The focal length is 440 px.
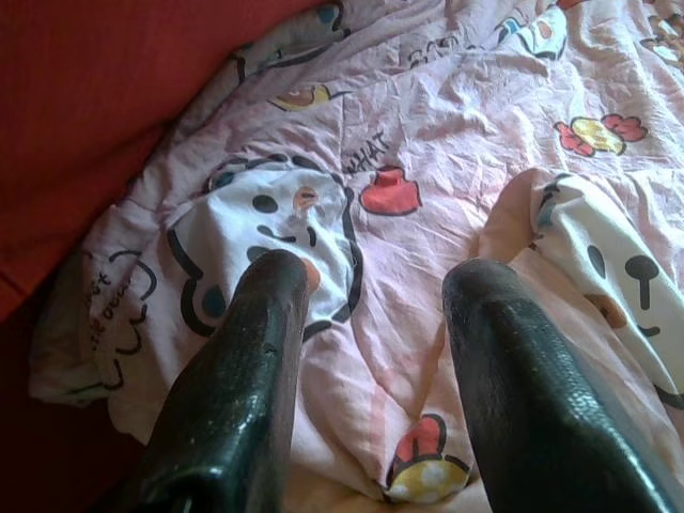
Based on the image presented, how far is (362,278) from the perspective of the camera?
0.358m

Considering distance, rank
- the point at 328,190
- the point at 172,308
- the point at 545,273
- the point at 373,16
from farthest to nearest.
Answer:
the point at 373,16
the point at 328,190
the point at 172,308
the point at 545,273

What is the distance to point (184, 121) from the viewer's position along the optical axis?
0.493 m

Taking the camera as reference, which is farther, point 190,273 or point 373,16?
point 373,16

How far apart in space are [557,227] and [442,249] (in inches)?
4.07

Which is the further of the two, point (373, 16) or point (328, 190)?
point (373, 16)

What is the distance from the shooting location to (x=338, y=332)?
1.064 ft

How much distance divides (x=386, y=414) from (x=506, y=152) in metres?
0.323

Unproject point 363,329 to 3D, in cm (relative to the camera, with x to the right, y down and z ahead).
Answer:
(1.5, 5.6, 33.3)

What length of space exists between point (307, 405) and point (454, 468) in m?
0.103

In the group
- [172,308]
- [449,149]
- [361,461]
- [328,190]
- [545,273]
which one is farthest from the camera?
[449,149]

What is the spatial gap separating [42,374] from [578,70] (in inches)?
29.06

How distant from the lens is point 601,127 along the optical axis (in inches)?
20.38

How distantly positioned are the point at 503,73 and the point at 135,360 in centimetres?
51.9

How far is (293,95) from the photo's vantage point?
1.586 ft

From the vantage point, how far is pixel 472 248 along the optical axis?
387 mm

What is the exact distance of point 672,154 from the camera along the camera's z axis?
48.0 cm

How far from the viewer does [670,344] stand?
28.2cm

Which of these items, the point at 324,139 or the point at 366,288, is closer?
the point at 366,288

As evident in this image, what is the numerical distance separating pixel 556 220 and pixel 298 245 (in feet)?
0.646

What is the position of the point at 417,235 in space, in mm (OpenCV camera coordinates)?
(66, -20, 393)

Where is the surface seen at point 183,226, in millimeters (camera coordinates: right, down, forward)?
(-133, -26, 354)

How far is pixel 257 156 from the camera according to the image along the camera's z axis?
40.6cm
